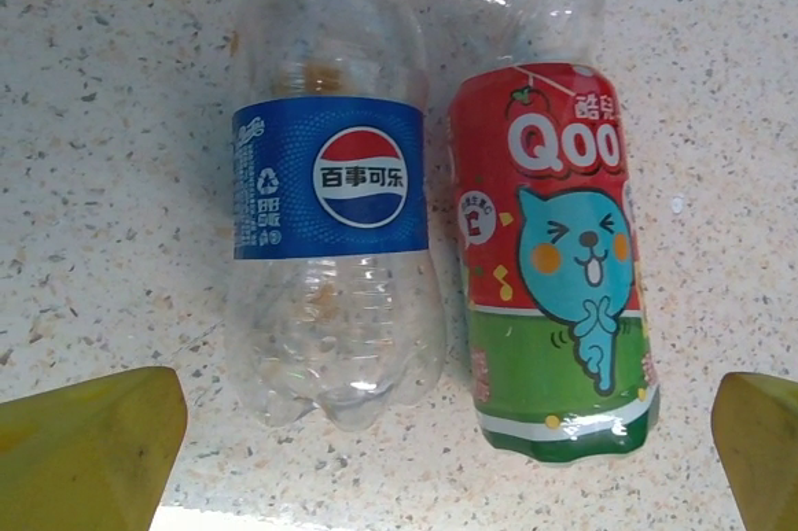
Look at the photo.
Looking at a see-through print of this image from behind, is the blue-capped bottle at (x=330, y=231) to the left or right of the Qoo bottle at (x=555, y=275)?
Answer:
right
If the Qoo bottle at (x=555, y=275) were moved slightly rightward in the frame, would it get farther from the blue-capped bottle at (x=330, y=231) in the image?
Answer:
yes
